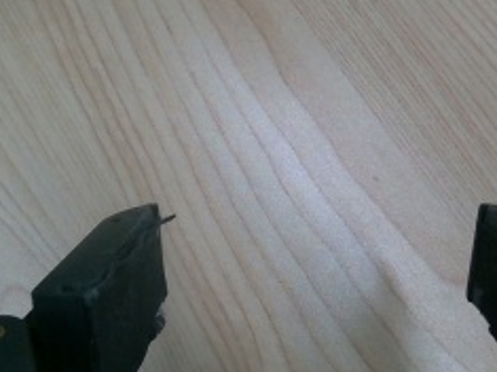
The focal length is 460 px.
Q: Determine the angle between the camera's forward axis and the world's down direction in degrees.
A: 18
